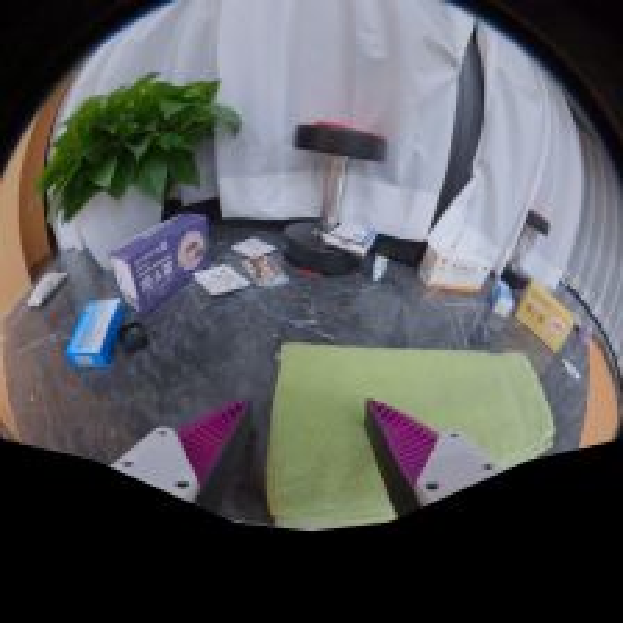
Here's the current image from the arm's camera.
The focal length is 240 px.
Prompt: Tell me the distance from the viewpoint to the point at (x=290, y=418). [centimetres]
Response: 20.1 centimetres

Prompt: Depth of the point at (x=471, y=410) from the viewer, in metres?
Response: 0.215 metres

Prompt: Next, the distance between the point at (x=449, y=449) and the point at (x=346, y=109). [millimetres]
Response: 511 millimetres

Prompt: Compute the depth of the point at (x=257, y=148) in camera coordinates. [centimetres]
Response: 39.1 centimetres

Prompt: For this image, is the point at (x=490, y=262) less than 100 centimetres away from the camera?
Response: yes

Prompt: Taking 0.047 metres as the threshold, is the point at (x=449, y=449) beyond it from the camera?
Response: yes

